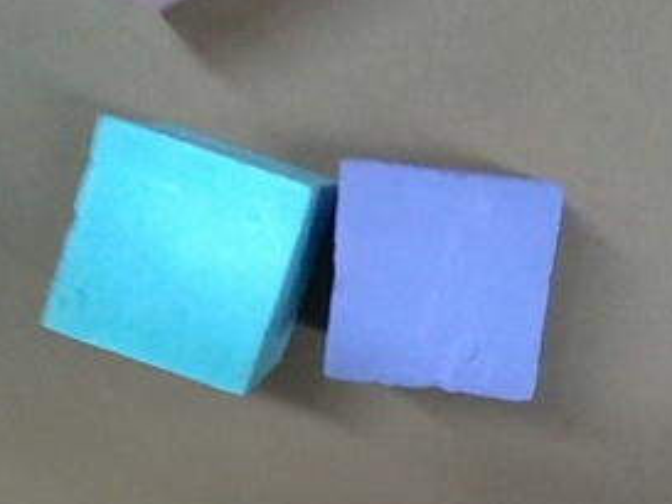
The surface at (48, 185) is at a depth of 33.1 cm.
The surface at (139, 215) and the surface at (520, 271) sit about 10.4 cm from each other.
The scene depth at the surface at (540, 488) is 31.8 cm.
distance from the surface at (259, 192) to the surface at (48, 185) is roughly 10.1 cm
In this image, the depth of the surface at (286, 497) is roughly 33.1 cm.
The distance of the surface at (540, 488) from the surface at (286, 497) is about 8.8 cm.
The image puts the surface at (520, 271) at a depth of 25.4 cm.
